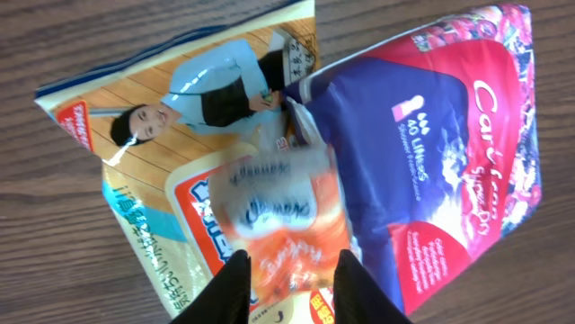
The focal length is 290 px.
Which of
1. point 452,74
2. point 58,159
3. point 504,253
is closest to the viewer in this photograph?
point 452,74

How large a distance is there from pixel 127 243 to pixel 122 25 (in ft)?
0.428

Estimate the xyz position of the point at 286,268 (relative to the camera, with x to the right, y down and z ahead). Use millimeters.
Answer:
(-1, 47, 130)

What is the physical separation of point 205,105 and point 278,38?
0.048 meters

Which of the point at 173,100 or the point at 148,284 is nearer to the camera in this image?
the point at 173,100

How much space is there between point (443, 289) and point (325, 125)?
206 mm

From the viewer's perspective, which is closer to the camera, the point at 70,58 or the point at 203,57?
the point at 203,57

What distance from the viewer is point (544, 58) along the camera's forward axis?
21.2cm

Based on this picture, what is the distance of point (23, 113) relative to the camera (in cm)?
16.0

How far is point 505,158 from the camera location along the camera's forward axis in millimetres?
148

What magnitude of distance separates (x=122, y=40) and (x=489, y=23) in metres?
0.190

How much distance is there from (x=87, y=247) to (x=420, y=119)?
0.668ft

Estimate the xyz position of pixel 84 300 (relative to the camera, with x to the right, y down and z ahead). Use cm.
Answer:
(-13.3, 8.9, 18.8)

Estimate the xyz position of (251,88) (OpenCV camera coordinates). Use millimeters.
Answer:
(-18, -35, 138)

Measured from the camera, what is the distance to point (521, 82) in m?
0.143

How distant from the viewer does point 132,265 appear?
0.189 meters

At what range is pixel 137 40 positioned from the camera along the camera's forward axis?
6.41 inches

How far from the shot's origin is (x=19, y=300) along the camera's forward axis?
0.181 m

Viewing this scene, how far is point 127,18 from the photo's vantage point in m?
0.160

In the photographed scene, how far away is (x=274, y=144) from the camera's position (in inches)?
5.45

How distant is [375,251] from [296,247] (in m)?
0.038

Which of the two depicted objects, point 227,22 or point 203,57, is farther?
point 227,22

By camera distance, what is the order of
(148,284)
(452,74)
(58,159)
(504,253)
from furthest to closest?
(504,253)
(148,284)
(58,159)
(452,74)
